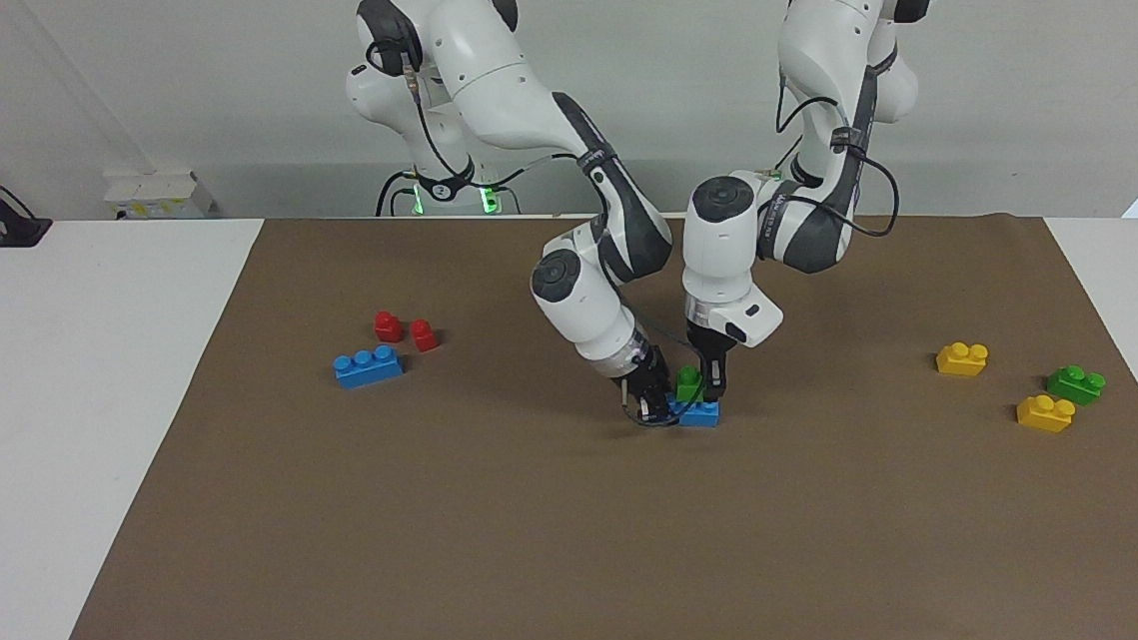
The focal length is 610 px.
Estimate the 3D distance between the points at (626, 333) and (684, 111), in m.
1.19
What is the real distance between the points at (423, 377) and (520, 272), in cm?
27.1
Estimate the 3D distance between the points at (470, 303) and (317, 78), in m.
0.99
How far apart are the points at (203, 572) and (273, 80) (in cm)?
134.8
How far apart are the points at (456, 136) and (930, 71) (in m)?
1.31
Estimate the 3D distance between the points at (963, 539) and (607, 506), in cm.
51.0
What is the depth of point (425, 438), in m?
0.95
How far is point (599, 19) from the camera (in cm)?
155.0
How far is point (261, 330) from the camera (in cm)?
106.3
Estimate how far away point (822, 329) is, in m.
1.09
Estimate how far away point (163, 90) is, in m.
1.65
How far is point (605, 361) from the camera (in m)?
0.80
